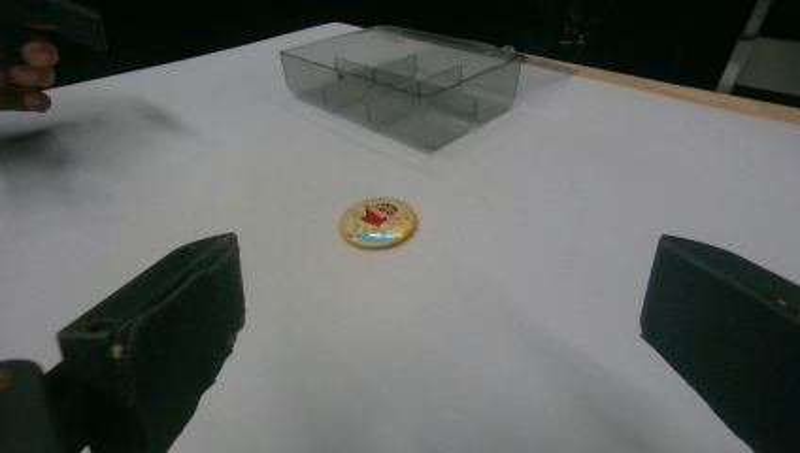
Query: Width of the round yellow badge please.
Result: The estimated width of the round yellow badge is 44 millimeters.
